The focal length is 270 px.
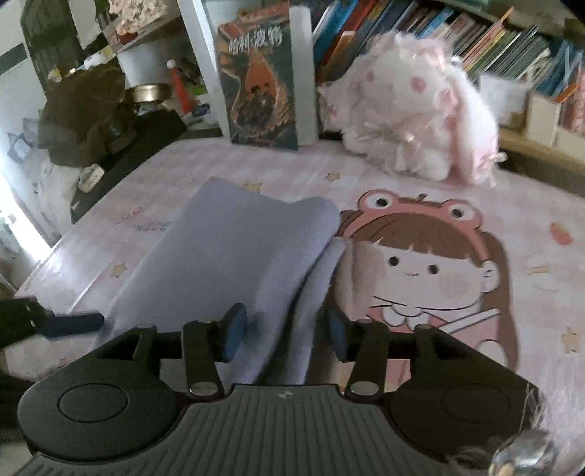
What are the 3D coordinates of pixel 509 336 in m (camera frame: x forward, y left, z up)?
(0.145, -0.173, -0.070)

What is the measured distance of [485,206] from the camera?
24.0 centimetres

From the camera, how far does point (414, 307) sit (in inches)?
7.43

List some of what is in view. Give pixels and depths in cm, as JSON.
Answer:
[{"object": "metal bowl", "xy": [146, 93], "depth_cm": 57.1}, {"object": "pink-and-white plush toy", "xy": [413, 121], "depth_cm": 25.2}, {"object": "upright book", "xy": [259, 84], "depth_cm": 36.7}]

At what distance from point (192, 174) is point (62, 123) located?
1.285 ft

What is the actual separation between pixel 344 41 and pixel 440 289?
383 millimetres

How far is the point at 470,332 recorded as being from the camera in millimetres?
161

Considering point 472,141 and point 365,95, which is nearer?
point 472,141

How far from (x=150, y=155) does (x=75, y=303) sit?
40.3 centimetres

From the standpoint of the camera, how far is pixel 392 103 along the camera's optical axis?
25.7cm

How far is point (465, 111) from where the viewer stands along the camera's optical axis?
0.696ft

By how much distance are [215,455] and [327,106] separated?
0.41 meters

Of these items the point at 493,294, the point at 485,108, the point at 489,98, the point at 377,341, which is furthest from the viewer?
the point at 489,98

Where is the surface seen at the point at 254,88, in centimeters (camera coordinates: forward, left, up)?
(37.7, 4.4, 24.4)

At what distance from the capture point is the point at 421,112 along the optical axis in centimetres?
23.9

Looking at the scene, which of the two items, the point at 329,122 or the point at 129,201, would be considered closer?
the point at 329,122

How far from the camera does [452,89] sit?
209mm

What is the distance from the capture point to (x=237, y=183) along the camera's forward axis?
369mm
